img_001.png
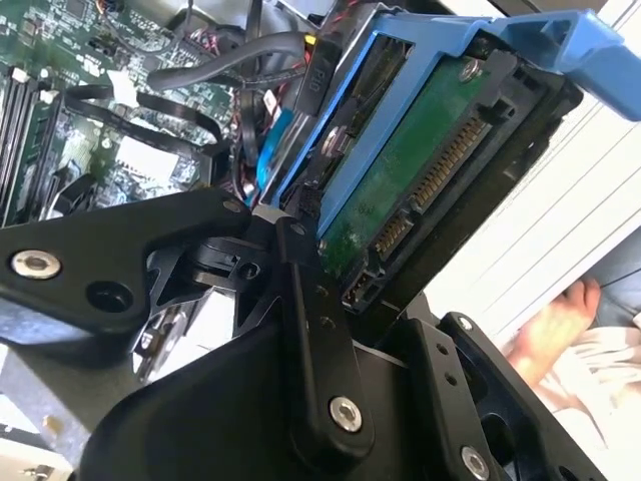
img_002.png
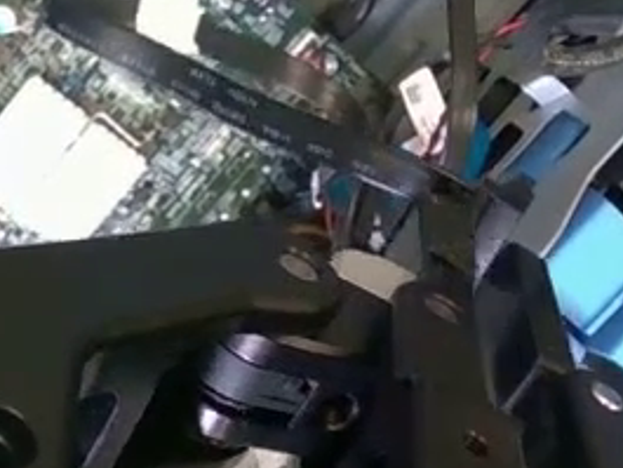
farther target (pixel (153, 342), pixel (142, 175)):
pixel (142, 175)
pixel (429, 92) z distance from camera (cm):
28.1
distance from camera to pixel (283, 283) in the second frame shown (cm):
10.8
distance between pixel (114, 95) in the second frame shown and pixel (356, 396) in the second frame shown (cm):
22.6
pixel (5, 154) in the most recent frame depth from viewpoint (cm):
30.8
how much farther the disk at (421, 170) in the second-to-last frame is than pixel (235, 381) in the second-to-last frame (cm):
2.9
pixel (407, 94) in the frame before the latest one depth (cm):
11.4
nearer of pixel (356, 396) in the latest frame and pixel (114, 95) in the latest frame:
pixel (356, 396) in the latest frame
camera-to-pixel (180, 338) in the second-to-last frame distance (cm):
25.0
